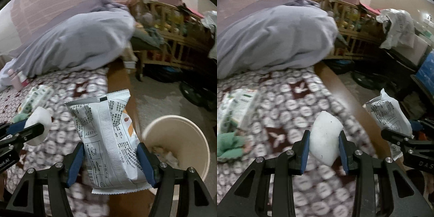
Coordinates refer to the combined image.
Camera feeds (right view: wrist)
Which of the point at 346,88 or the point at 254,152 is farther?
the point at 346,88

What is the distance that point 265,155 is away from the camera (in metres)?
0.160

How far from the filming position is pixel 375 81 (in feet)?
3.705

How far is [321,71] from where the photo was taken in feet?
1.114

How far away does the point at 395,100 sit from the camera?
0.134 meters

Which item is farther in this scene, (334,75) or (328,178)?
(334,75)

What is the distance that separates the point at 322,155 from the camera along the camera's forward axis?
100mm

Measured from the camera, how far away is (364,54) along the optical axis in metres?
1.059

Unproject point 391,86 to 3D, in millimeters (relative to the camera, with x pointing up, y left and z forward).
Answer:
(287, -875, 1141)

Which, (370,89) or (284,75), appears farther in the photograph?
(370,89)

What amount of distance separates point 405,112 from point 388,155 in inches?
35.75

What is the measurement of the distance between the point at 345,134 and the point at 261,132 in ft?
0.588

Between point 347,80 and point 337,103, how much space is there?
3.101 ft

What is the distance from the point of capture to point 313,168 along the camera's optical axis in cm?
15.3

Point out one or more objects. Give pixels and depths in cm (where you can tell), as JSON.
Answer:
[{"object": "crumpled white wad", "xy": [324, 135], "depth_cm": 10.8}, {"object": "grey duvet", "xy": [266, 38], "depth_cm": 19.0}, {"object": "blue box", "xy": [432, 73]}, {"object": "patterned bedspread", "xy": [291, 106], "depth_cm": 22.8}, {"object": "green-and-white carton", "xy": [236, 106], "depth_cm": 18.4}, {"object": "small green cloth", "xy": [227, 147]}]

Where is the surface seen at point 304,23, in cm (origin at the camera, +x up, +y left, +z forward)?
(23.1, 5.6, 20.5)

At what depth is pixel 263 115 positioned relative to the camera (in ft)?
0.649

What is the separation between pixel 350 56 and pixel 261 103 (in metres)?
1.067
